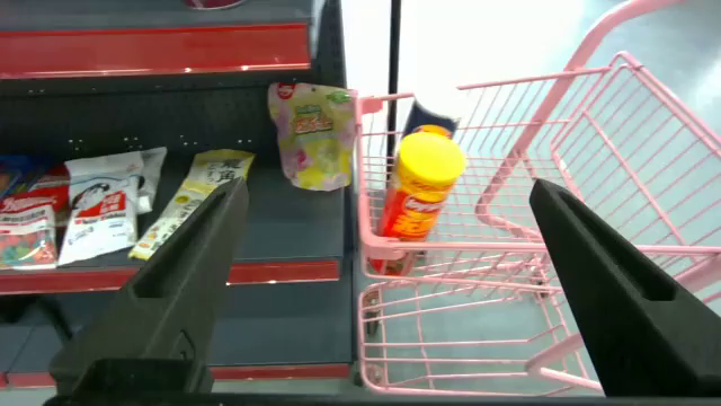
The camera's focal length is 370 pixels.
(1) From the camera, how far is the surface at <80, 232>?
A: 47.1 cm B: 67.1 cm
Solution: B
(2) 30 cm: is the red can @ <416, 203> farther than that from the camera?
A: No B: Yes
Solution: B
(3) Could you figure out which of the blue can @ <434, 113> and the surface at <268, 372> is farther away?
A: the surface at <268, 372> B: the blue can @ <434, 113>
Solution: A
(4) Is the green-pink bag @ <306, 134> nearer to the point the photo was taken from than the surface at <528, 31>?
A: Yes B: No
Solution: A
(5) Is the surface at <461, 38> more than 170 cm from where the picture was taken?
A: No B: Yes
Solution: B
